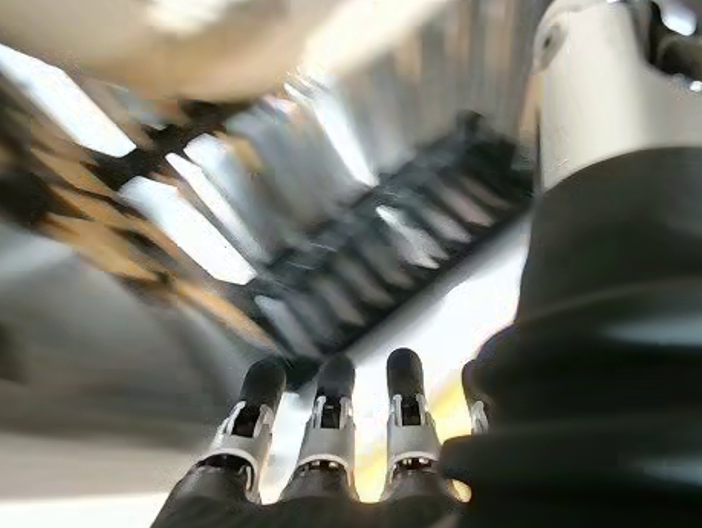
Give me the depth of pixel (361, 312).
=> 26.3 centimetres
how far away is pixel (384, 279) from the camera in this shot
=> 26.9 centimetres
Please report the distance between the lens and pixel (499, 309).
=> 27.3 centimetres
How far into the scene is pixel (410, 303), counting from the camera?
=> 26.7 centimetres
For the log: distance between pixel (418, 202) and pixel (384, 279)?
=> 5.2 centimetres
What's the range from the camera to pixel (517, 189)?
=> 28.3 centimetres
